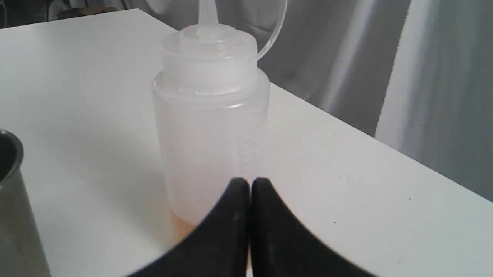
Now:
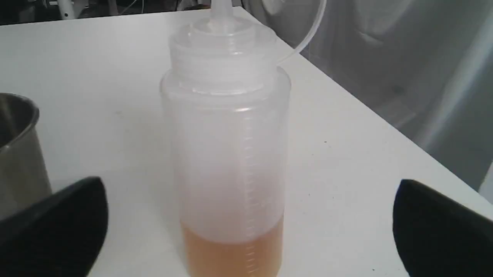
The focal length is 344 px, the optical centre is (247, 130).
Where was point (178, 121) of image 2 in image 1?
[177, 124]
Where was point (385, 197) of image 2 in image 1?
[320, 166]
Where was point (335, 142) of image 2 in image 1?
[267, 127]
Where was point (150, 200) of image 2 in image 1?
[112, 213]
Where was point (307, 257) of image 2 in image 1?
hidden
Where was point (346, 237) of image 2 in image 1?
[301, 205]
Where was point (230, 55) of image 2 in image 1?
[221, 59]
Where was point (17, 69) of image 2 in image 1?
out of view
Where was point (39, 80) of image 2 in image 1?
out of view
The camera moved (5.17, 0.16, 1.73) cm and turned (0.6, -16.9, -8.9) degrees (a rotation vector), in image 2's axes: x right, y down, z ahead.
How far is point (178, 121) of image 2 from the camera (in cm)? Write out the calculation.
Match in image 1: (177, 124)
Lens distortion: small
Without the rotation = (177, 124) rotated by (-0.6, 16.9, 8.9) degrees = (281, 125)
Disparity in x = 281 - 178 = 103 px
Pixels from centre = 281 - 247 = 34 px
Depth = (focal length * move right - pixels from centre * move ahead) / disparity = (344 * 5.17 - 34 * 1.73) / 103 = (1778.48 - 58.82) / 103 = 1719.66 / 103 = 16.7 cm
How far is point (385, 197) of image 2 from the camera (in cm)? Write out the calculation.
Match in image 1: (320, 166)
Lens distortion: small
Without the rotation = (320, 166) rotated by (-0.6, 16.9, 8.9) degrees = (429, 195)
Disparity in x = 429 - 385 = 44 px
Pixels from centre = 429 - 247 = 182 px
Depth = (focal length * move right - pixels from centre * move ahead) / disparity = (344 * 5.17 - 182 * 1.73) / 44 = (1778.48 - 314.86) / 44 = 1463.62 / 44 = 33.3 cm
